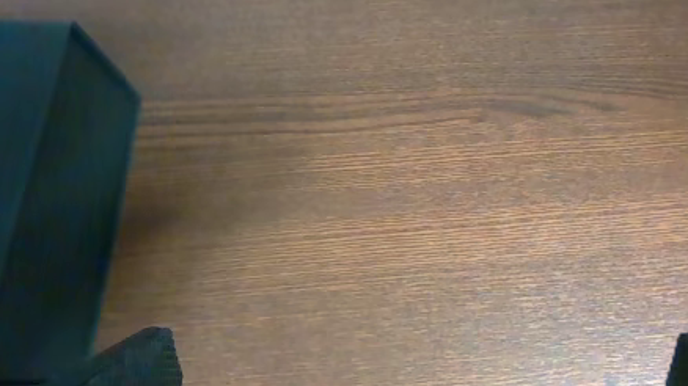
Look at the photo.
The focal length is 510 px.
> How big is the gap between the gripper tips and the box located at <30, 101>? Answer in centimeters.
25.7 cm
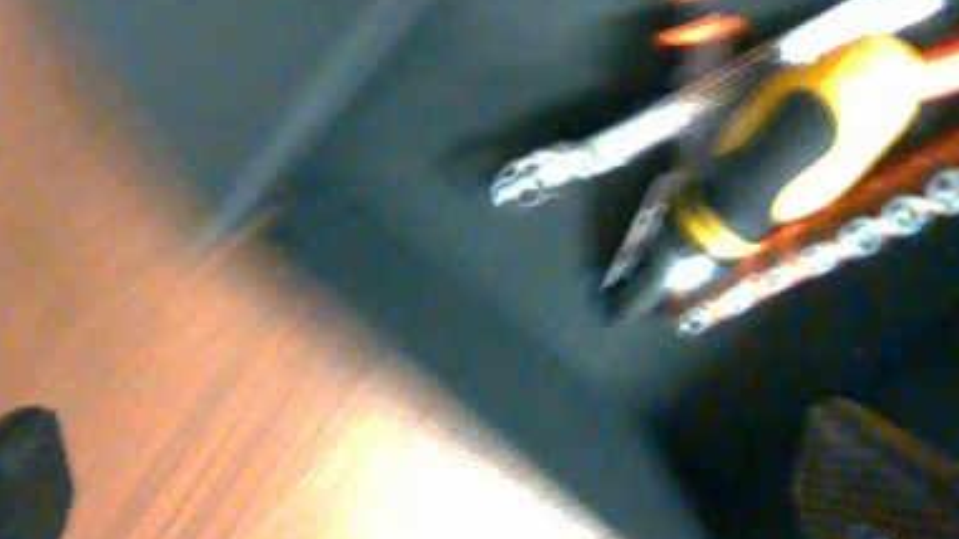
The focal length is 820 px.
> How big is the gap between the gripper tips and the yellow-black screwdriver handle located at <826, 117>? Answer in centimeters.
14.9 cm
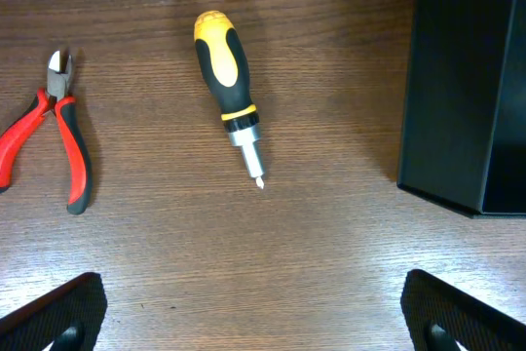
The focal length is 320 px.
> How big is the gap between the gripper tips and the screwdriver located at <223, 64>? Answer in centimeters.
14.3 cm
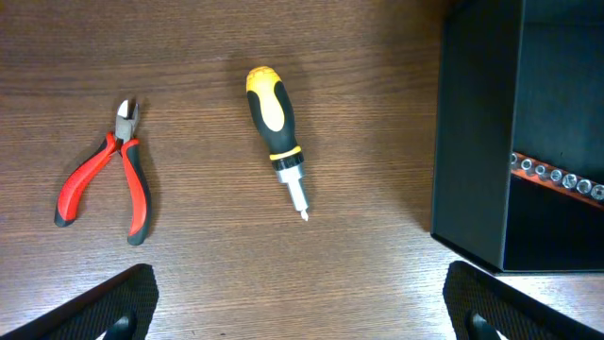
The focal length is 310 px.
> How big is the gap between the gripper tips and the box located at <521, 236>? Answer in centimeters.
24.2 cm
